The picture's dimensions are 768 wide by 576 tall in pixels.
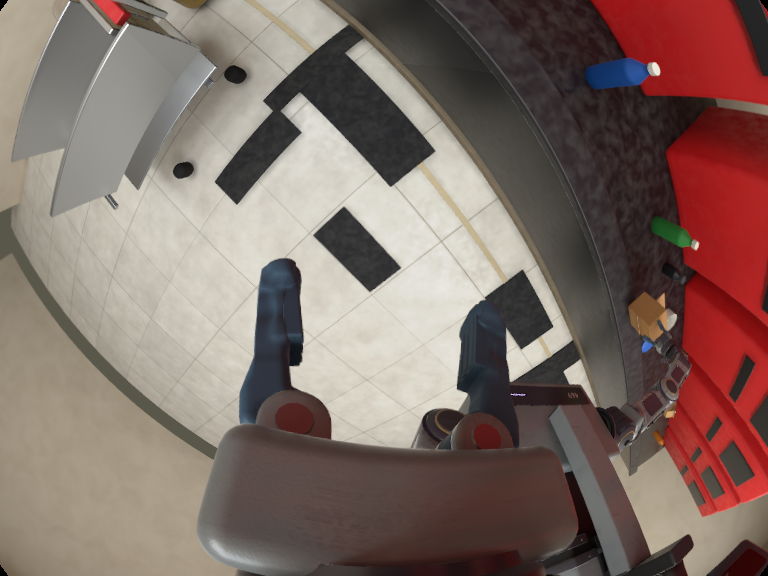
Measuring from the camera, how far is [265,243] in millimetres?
1787

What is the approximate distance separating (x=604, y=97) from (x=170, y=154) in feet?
7.839

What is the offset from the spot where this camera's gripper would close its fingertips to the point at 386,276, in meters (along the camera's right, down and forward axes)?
(0.016, -0.081, 1.771)

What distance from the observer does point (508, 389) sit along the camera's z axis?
0.086 metres

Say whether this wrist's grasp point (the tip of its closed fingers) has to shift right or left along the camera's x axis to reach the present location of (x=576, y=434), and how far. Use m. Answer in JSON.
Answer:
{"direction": "right", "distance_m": 0.305}

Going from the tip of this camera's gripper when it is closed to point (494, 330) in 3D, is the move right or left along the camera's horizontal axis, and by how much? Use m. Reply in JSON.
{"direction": "right", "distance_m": 0.044}

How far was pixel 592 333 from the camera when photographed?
1.519m

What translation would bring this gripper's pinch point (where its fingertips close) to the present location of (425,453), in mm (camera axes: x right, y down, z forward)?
(7, 26, -77)

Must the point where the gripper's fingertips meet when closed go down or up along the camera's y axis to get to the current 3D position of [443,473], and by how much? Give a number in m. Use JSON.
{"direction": "down", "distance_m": 0.028}

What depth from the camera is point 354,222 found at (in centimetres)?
171.7

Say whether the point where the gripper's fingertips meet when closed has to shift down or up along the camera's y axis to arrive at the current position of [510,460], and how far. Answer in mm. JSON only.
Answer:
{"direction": "down", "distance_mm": 30}

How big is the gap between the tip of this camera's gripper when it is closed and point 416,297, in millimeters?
1885

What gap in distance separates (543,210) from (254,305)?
1.985 meters

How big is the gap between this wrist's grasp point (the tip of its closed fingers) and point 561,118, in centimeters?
85.0

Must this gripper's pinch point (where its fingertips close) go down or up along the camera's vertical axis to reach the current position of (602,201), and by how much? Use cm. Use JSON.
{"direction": "up", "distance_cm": 28.8}

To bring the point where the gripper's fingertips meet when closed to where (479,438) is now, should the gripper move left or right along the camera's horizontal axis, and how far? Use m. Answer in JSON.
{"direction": "right", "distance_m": 0.024}

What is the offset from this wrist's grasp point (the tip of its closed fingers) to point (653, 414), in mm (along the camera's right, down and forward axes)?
(662, 306, 304)

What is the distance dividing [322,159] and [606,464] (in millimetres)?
1776

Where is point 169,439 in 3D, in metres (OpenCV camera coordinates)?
(-3.205, 2.264, 2.988)

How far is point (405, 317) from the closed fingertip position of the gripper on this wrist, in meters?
1.966
